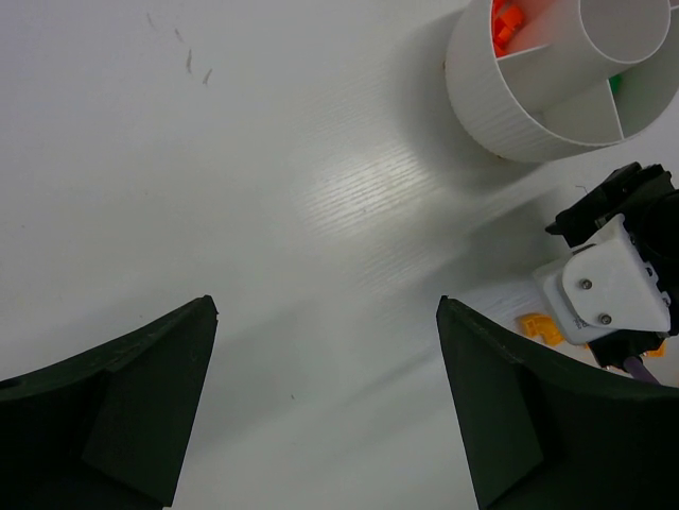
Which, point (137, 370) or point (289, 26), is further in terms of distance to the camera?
point (289, 26)

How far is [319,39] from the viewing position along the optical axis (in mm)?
331

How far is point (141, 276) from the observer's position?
31.5 centimetres

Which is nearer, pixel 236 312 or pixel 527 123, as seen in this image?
pixel 527 123

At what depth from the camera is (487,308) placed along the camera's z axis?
363mm

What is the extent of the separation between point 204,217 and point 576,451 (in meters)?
0.30

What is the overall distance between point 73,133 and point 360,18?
0.24m

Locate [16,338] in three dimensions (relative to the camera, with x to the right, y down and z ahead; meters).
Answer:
(-0.240, 0.061, 0.302)

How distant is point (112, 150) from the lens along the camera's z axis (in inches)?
12.17

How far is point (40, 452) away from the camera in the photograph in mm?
64

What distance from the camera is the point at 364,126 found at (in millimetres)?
339

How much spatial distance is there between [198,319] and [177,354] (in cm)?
1.9

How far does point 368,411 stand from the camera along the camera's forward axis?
13.68 inches

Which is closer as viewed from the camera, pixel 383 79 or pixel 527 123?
pixel 527 123

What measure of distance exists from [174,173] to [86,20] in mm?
126

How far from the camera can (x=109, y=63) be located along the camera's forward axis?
30.7cm

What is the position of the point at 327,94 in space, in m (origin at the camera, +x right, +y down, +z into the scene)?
(-0.013, -0.129, 0.334)

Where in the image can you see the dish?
(530, 106)
